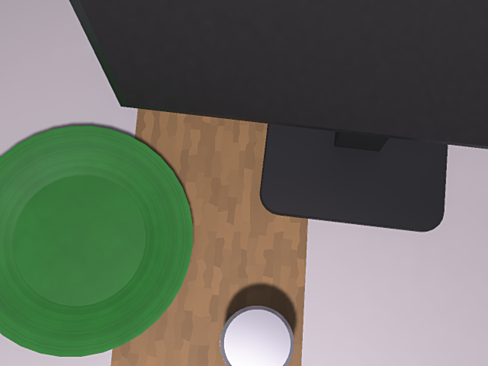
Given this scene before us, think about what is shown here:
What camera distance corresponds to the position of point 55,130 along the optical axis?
83.8 cm

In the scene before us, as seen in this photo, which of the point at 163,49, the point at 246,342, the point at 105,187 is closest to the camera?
the point at 163,49

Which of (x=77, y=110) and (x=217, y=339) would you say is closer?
(x=217, y=339)

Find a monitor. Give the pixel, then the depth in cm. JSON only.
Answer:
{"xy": [316, 85], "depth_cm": 63.5}

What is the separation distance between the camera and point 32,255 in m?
0.82

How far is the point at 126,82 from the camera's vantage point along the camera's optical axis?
688mm

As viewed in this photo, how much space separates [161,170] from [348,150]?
0.738ft

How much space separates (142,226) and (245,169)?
0.462ft

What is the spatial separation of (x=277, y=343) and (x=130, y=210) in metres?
0.25

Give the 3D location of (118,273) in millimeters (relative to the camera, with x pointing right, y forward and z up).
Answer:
(-146, 817, -105)

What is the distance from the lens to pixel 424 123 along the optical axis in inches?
27.55

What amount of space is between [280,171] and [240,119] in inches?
4.28

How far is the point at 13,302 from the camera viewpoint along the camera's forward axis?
0.80 metres

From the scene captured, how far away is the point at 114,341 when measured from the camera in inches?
30.89

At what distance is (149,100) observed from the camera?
2.400 ft

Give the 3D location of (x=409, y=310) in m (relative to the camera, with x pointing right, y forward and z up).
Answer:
(0.192, 0.816, -0.148)

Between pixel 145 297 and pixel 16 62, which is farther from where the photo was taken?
pixel 16 62

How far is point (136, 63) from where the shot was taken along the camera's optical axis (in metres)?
0.64
